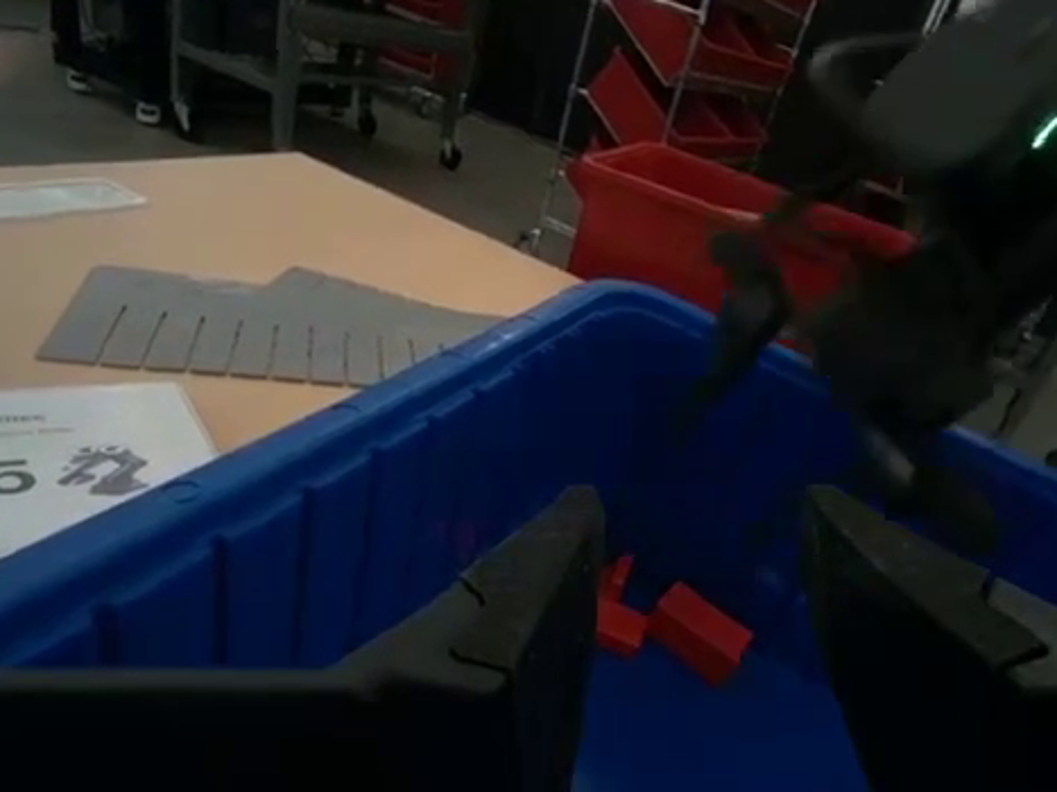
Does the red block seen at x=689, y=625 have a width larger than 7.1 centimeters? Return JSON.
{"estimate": false}
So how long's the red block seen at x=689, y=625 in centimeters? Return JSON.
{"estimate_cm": 6.2}
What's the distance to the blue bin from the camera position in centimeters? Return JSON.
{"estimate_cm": 22.6}
